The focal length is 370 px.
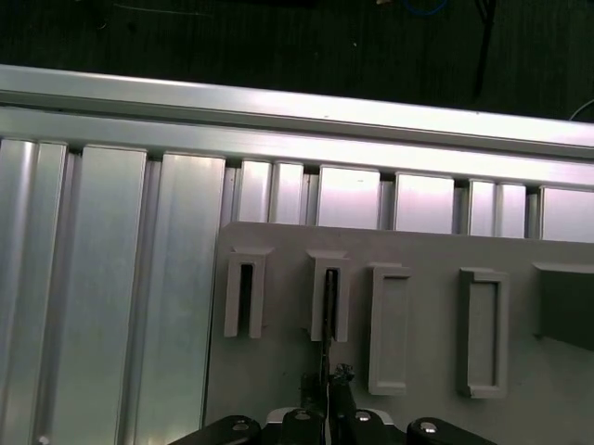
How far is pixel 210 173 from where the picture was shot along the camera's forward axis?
0.18m

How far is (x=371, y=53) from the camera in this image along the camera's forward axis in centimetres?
102.0

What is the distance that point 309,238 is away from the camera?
0.18 metres

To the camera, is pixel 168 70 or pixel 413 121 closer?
pixel 413 121

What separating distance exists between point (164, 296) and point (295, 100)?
0.12 m

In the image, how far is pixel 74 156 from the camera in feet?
0.60

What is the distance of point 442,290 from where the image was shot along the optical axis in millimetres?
181

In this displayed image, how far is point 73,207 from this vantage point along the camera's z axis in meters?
0.18

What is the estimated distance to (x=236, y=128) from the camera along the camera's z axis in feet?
0.61

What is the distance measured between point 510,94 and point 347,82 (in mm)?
481

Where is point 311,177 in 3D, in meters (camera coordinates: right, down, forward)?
(0.008, -0.026, 0.190)

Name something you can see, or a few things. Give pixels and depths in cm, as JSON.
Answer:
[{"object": "aluminium table", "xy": [111, 278], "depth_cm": 17.7}, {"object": "ram", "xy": [329, 306], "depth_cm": 15.4}, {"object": "holder plate", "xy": [418, 246], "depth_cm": 18.1}]

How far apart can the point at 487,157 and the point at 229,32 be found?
3.234ft

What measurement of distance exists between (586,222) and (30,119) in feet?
0.95

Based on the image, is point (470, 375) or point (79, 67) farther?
point (79, 67)

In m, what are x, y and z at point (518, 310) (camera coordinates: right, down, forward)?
(0.112, 0.041, 0.183)

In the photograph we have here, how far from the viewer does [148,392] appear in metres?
0.18

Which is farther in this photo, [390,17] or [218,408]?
[390,17]
